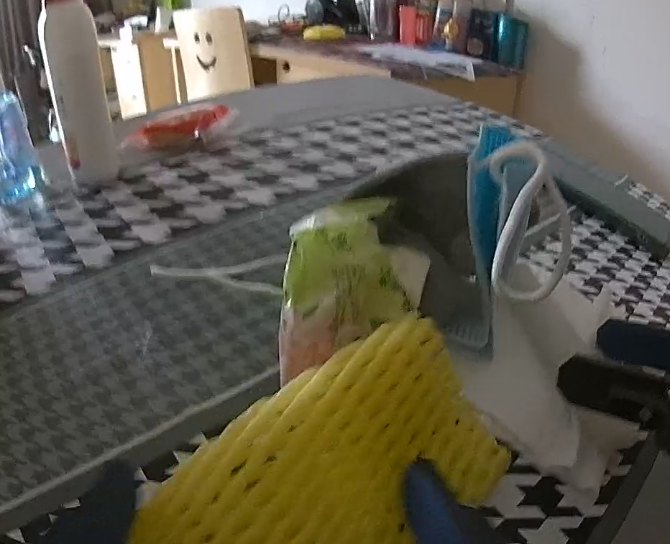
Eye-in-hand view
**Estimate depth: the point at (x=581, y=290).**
Around 22.5 centimetres.

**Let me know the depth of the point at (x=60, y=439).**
I'd estimate 12.6 centimetres.

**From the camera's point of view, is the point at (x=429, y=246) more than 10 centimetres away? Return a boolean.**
true

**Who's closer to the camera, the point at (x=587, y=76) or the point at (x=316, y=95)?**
The closer one is the point at (x=316, y=95).

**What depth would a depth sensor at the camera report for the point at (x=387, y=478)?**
9.7 centimetres.

